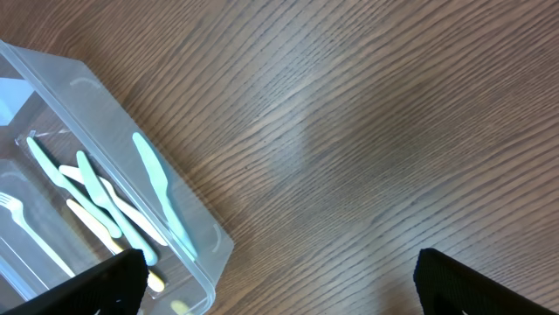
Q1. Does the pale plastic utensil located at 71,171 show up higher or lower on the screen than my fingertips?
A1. Higher.

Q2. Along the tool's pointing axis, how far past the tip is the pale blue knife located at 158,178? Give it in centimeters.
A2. 22.6 cm.

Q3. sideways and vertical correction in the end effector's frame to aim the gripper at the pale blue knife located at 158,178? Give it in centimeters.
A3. Left: 14.4 cm, down: 9.3 cm.

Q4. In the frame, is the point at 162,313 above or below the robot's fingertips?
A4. Below.

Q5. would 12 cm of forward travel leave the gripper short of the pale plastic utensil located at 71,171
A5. Yes.

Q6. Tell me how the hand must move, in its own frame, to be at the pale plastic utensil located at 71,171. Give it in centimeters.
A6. Left: 27.1 cm, down: 9.8 cm, forward: 25.3 cm.

